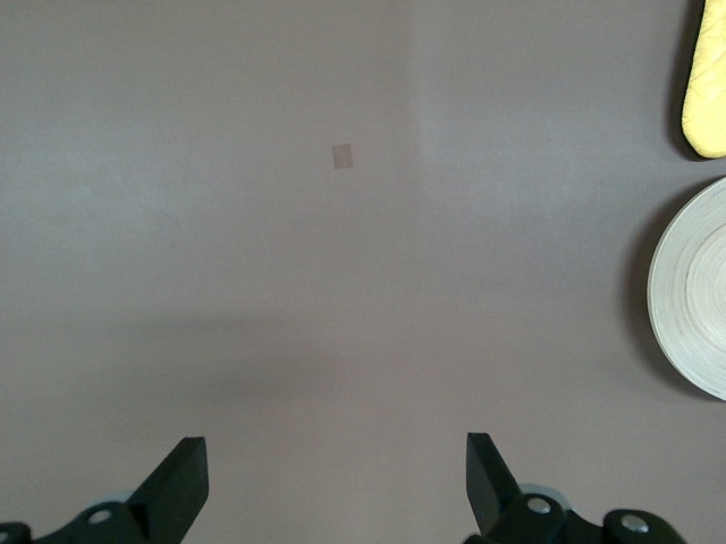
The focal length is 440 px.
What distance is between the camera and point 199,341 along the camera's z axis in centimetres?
58.7

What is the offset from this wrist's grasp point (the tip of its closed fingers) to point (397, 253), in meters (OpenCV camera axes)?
(0.050, -0.093, 0.404)

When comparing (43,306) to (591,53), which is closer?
(591,53)

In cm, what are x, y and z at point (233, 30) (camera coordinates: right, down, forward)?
(-16.8, -31.1, 54.8)

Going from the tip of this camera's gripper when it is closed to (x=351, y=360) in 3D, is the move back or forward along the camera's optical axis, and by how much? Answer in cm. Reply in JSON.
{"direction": "forward", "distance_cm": 42.0}

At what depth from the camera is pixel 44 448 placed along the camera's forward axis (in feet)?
1.99

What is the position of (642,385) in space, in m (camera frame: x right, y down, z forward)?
(0.366, 0.145, 0.579)

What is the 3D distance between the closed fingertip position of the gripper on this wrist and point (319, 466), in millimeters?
481

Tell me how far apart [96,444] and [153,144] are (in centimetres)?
41.9

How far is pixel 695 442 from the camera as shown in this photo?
22.97 inches

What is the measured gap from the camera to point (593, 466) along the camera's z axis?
590 mm

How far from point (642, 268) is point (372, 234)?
35.2 centimetres

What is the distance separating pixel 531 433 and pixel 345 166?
17.01 inches

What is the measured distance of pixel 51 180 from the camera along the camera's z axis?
1.878ft

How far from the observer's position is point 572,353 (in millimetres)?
577

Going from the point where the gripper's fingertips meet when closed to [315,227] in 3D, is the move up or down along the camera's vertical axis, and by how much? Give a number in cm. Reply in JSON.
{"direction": "up", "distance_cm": 12.6}

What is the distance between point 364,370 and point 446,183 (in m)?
0.27

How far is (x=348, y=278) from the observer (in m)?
0.57

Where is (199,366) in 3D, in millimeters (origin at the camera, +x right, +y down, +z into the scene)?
(-226, 121, 591)

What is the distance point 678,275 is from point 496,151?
27.3 centimetres

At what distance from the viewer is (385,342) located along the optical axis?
1.904 feet

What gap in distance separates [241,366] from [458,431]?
305mm

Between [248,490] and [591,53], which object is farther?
[248,490]

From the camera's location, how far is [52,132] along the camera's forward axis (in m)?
0.57

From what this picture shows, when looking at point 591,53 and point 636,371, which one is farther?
point 636,371
